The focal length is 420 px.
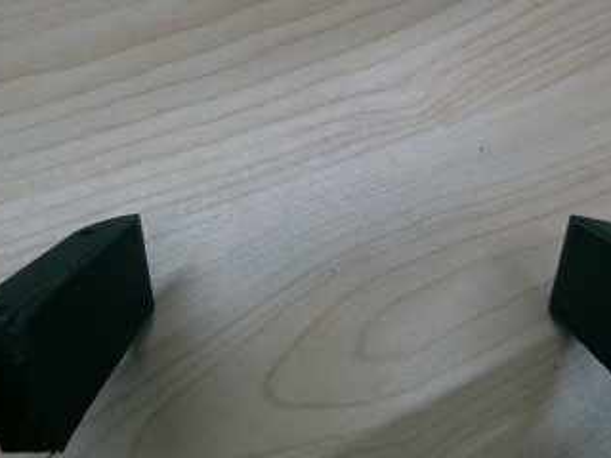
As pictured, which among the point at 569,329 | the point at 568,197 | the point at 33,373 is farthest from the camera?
the point at 568,197

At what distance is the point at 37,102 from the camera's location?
0.448 feet

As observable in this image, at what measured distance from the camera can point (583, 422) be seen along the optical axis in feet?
0.31

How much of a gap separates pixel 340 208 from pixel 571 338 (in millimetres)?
69

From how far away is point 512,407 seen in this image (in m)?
0.10

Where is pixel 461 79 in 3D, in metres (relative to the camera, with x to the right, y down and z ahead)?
(0.053, -0.051, 0.140)

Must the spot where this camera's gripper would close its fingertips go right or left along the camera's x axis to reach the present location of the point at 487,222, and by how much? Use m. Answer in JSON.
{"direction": "right", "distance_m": 0.039}

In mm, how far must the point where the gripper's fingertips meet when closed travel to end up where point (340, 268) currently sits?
9

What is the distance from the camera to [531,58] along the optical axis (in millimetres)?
144

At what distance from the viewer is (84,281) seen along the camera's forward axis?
6.9 centimetres

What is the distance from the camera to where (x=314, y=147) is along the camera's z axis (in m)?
0.13

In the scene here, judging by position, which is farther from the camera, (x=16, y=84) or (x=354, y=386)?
(x=16, y=84)

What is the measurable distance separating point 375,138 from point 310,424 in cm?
8.4

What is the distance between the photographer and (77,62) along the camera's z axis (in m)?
0.14

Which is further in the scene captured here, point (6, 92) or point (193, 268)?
point (6, 92)

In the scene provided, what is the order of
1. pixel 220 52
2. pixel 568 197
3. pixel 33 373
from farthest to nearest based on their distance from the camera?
pixel 220 52, pixel 568 197, pixel 33 373

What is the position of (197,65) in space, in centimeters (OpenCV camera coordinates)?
(-3.7, -5.6, 14.3)

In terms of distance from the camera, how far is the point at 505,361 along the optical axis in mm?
101

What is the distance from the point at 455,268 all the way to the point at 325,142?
5.4 centimetres

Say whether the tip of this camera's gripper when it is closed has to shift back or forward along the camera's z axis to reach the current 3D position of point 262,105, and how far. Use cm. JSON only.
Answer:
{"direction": "forward", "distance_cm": 2.4}

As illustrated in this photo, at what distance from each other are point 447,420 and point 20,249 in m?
0.12

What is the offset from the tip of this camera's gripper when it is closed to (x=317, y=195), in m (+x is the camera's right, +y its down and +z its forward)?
(-0.009, -0.012, 0.010)

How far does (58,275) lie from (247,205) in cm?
6.1

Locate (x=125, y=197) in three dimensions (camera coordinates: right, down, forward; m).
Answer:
(-0.052, -0.009, 0.121)

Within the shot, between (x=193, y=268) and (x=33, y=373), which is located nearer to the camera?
(x=33, y=373)

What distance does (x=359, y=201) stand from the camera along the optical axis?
0.12m

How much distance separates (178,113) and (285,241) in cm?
5.7
